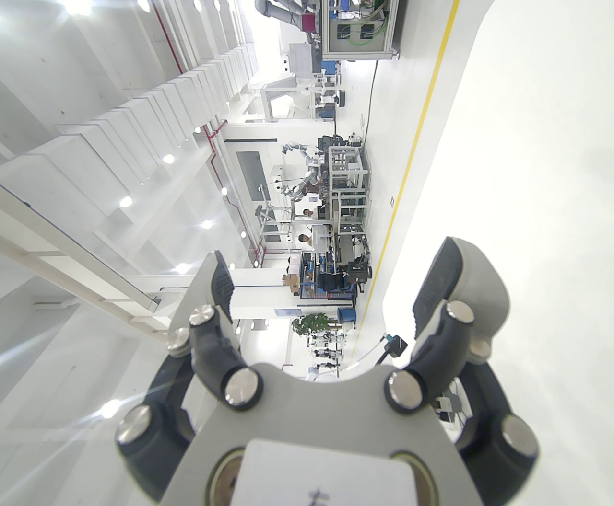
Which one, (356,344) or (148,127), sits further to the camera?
(356,344)

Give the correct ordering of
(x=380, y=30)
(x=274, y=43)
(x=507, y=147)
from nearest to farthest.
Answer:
(x=507, y=147)
(x=380, y=30)
(x=274, y=43)

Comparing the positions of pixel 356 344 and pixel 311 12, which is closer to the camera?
pixel 311 12

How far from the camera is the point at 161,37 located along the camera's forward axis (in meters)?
4.114

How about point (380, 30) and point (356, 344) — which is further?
point (356, 344)

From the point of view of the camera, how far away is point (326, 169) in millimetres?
4489

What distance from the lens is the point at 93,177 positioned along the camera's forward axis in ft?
9.927

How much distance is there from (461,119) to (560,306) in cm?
33.6

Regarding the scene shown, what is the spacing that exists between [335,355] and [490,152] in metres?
7.647

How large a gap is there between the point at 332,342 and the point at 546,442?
748.8 centimetres

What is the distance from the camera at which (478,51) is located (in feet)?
1.156

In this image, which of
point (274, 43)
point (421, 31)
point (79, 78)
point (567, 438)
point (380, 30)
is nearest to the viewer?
point (567, 438)

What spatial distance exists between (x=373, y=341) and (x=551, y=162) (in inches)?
174.82

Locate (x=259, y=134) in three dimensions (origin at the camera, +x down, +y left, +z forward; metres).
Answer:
(-3.077, 1.989, 6.390)

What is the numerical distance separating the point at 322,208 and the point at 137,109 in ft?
11.441

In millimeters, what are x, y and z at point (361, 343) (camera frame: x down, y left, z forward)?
(2542, -864, 5047)

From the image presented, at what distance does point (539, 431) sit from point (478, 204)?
30.5cm

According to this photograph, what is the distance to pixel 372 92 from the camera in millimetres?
3791

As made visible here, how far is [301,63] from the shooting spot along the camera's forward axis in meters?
5.633

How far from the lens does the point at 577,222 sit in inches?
8.48

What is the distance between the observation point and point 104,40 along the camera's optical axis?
10.917 feet

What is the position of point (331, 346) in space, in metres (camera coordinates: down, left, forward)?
(3.598, -0.204, 6.987)

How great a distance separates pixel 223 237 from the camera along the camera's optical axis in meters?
6.922
